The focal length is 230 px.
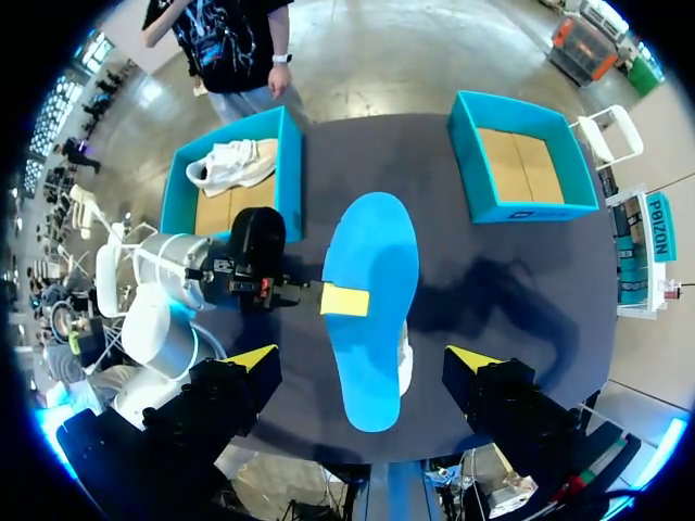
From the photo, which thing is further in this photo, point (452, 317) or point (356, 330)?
point (452, 317)

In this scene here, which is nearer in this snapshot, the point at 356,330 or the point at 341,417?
the point at 356,330

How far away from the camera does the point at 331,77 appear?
141.9 centimetres

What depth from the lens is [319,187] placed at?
1.744 ft

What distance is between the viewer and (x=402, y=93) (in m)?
1.367

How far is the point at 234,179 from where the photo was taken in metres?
0.497

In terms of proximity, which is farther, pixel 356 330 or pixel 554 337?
pixel 554 337

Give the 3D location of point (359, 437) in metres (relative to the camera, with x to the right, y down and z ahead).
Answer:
(-0.008, 0.456, 0.485)

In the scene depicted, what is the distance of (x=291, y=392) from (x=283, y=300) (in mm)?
443

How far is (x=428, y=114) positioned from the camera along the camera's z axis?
1.724 feet

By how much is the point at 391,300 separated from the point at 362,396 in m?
0.106

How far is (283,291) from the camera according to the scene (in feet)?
0.631

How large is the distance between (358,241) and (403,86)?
1.849m

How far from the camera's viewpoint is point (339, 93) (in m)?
1.400

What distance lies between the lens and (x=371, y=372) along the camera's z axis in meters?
0.201

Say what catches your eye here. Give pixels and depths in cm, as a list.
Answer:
- insole [369, 271]: 20.6 cm

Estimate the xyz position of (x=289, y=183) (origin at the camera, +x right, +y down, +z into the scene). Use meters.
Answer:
(-0.158, -0.178, 0.450)

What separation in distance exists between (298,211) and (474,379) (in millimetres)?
505
